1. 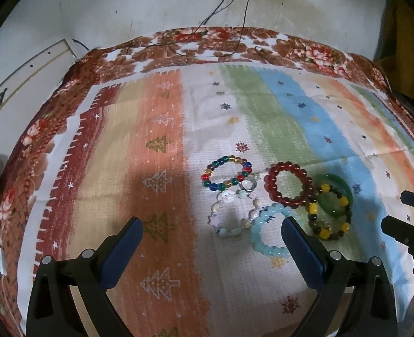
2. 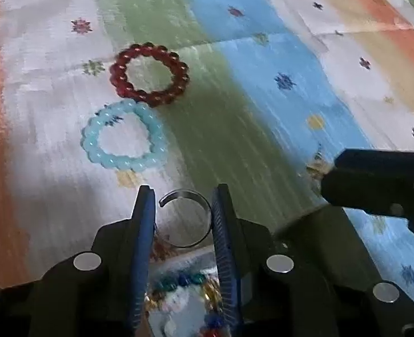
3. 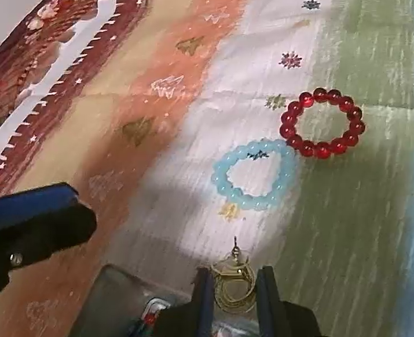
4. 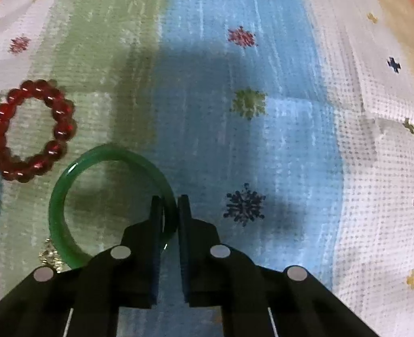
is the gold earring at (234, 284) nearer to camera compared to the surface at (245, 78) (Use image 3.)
yes

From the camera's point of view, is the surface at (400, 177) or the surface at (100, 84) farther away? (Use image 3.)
the surface at (100, 84)

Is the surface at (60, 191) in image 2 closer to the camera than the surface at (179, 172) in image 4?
no

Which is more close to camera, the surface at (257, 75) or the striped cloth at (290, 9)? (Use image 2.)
the surface at (257, 75)

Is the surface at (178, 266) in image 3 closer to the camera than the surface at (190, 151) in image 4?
no

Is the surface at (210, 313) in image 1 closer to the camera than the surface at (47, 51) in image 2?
yes

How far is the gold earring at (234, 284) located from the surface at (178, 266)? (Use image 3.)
5.8 in

